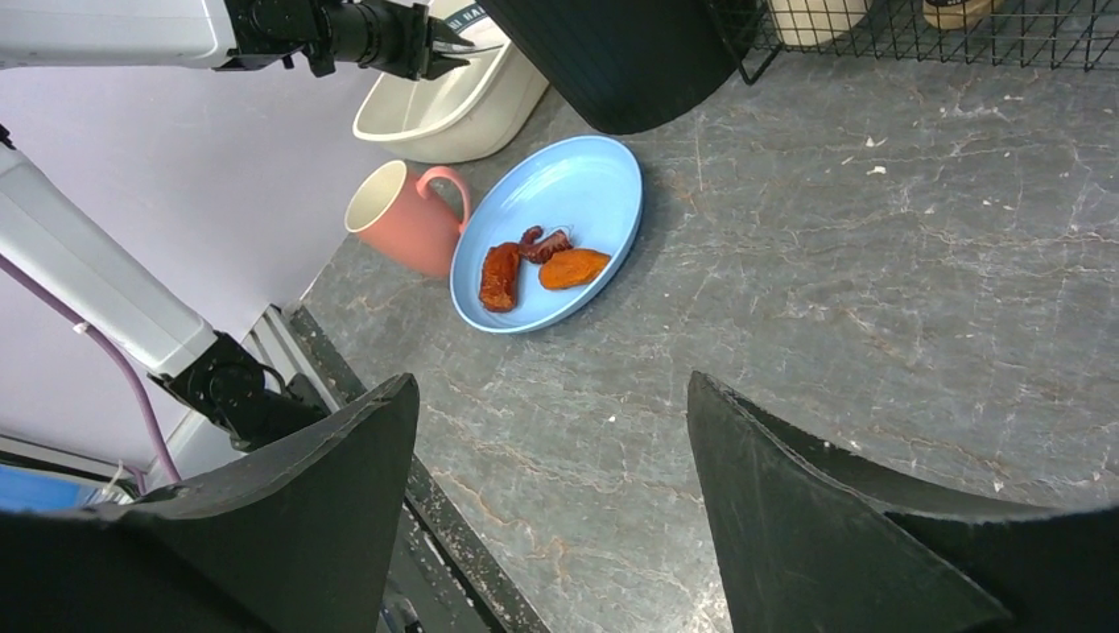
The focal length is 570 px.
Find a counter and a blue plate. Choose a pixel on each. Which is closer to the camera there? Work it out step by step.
Counter: at (858, 264), depth ≈ 33.6 cm
Blue plate: at (581, 185), depth ≈ 51.5 cm
Comparison: 33.6 < 51.5
Answer: counter
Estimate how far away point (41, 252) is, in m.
0.400
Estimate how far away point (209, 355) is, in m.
0.484
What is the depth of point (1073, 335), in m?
0.259
